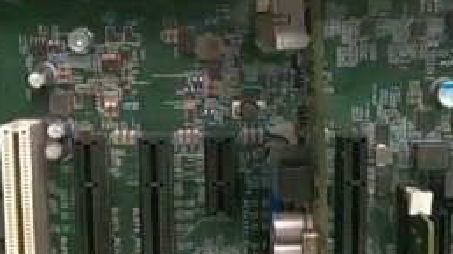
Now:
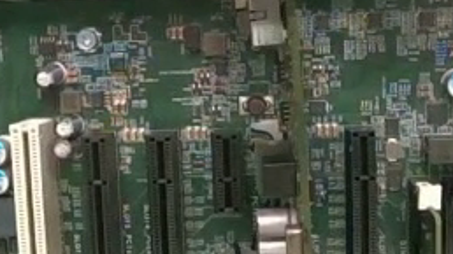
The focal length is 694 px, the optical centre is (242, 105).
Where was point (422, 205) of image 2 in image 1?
[412, 211]
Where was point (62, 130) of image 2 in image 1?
[53, 132]
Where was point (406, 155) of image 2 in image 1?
[395, 160]
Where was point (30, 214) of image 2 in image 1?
[19, 216]
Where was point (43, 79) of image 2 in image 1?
[34, 80]
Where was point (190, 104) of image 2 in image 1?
[182, 107]
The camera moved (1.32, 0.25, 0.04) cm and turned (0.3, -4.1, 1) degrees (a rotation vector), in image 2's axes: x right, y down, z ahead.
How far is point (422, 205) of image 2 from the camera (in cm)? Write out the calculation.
In image 1: (412, 211)
Lens distortion: small
Corrected for the turn = (412, 211) rotated by (-0.3, 4.1, -1) degrees = (468, 213)
Disparity in x = 468 − 422 = 46 px
Pixels from centre = 468 − 242 = 226 px
Depth = (focal length × move right − pixels from centre × move ahead) ÷ disparity = (694 × 1.32 − 226 × 0.04) ÷ 46 = (916.08 − 9.04) ÷ 46 = 907.04 ÷ 46 = 19.7 cm
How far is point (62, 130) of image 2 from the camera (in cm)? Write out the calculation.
In image 1: (53, 132)
Lens distortion: small
Corrected for the turn = (53, 132) rotated by (-0.3, 4.1, -1) degrees = (106, 138)
Disparity in x = 106 − 62 = 44 px
Pixels from centre = 106 − 242 = -136 px
Depth = (focal length × move right − pixels from centre × move ahead) ÷ disparity = (694 × 1.32 − (-136) × 0.04) ÷ 44 = (916.08 − (-5.44)) ÷ 44 = 921.52 ÷ 44 = 20.9 cm
